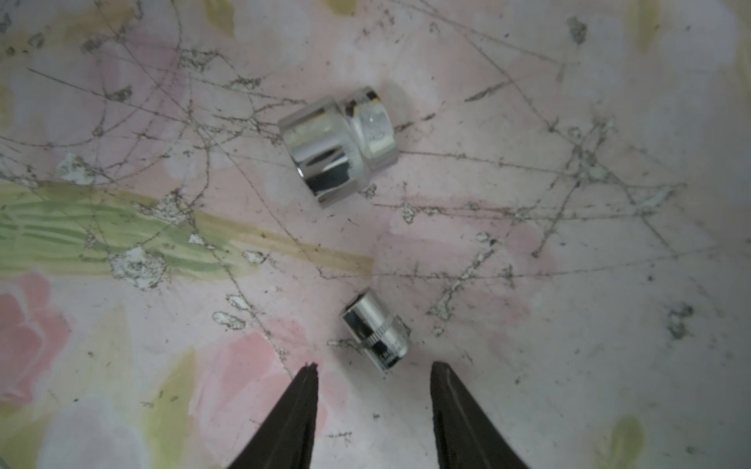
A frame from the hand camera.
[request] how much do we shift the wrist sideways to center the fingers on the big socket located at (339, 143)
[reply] Left 11 mm.
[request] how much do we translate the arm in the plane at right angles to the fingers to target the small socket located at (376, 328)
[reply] Right 1 mm, up 14 mm.
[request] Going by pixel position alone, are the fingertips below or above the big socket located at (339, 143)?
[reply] Below.
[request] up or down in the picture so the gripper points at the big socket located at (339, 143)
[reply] Up.
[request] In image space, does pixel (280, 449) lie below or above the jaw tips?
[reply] Below.
